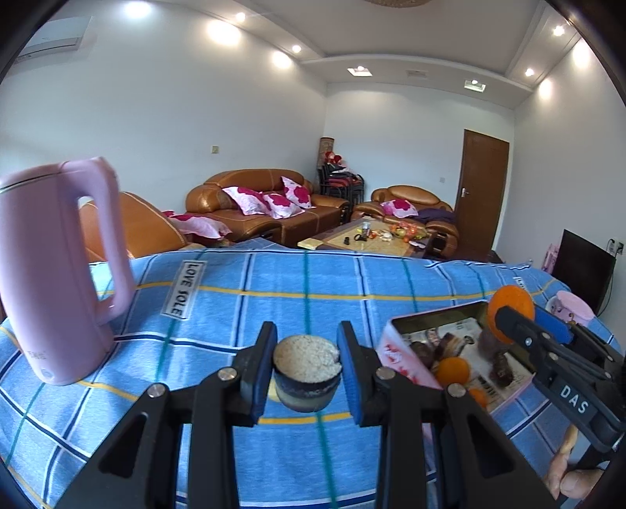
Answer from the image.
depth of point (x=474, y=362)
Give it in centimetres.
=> Approx. 23.0 cm
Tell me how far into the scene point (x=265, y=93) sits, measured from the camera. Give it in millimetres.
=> Approx. 2577 mm
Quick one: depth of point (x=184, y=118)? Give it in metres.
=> Approx. 1.806 m
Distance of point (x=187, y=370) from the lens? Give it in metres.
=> Approx. 0.196 m
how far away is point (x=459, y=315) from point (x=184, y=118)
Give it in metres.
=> Approx. 2.591 m
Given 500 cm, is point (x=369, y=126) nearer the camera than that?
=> Yes
